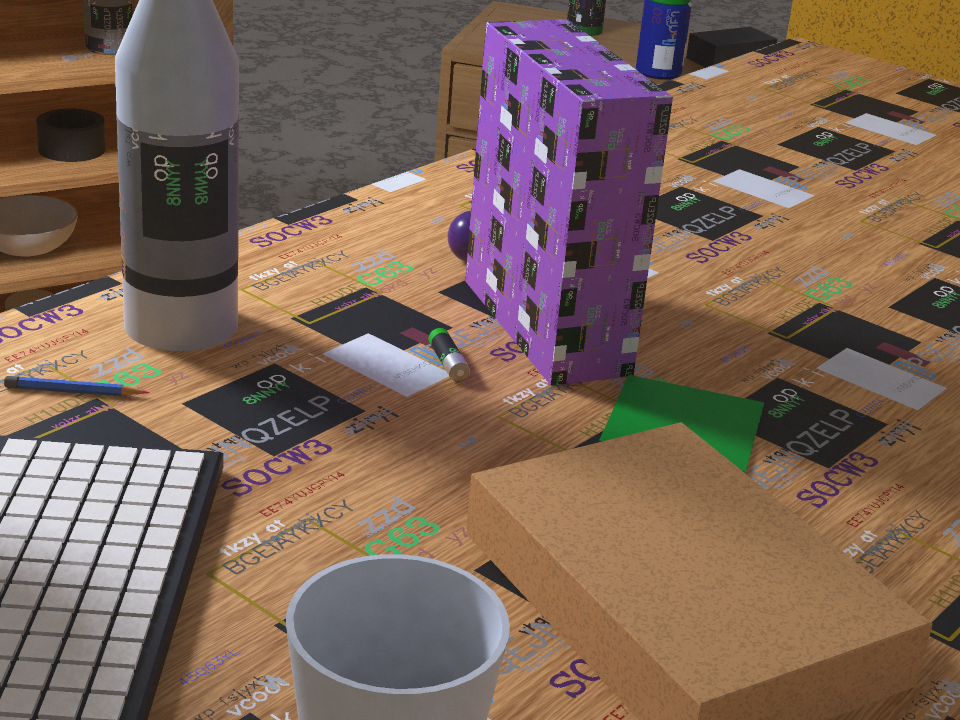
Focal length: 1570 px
Q: How far from the camera would you say the pencil at pixel (70, 386) is (cm)?
A: Along the camera's viewing axis, the pencil at pixel (70, 386) is 97.3 centimetres out.
Q: How far does the box at pixel (565, 197) lie from the point of view of this shot (cm)?
A: From where the picture was taken, the box at pixel (565, 197) is about 97.6 centimetres away.
Q: Do you think the spot at (680, 625) or the spot at (561, 35) is closer to the camera?
A: Of the two, the spot at (680, 625) and the spot at (561, 35), the one nearest the camera is the spot at (680, 625).
Q: If you measured straight from the box at pixel (565, 197) to the pencil at pixel (70, 386) with a ruler, what would you get (cm)?
A: The distance from the box at pixel (565, 197) to the pencil at pixel (70, 386) is 32.8 centimetres.
Q: What is the true 3D distance from the spot at (188, 505) to the tile at pixel (690, 407) (cm)?
A: The tile at pixel (690, 407) lies at a distance from the spot at (188, 505) of about 33.9 centimetres.
Q: How far is the tile at pixel (690, 407) from where the picture was taken (cm)?
A: In camera coordinates, the tile at pixel (690, 407) has a depth of 101.6 centimetres.
Q: Taking the spot at (842, 651) as the reference, how far behind it is the spot at (188, 505) in depth (cm)?
A: Along the optical axis, the spot at (188, 505) is offset behind the spot at (842, 651) by 11.2 centimetres.
Q: is the spot at (527, 273) closer than 50 centimetres to the camera
True or false?
A: false
